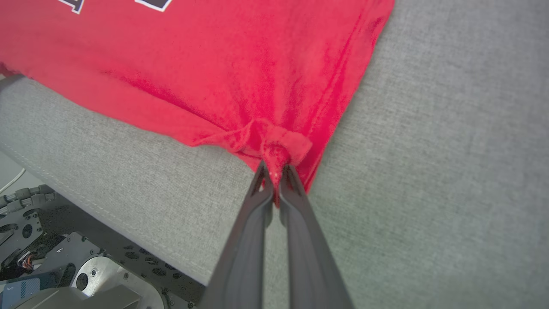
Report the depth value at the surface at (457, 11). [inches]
~4.8 inches

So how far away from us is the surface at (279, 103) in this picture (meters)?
~0.119 meters

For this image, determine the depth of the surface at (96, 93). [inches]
~5.6 inches

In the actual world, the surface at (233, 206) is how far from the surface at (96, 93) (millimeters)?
~125 millimeters

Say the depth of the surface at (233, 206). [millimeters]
~126 millimeters

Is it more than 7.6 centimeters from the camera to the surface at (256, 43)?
yes

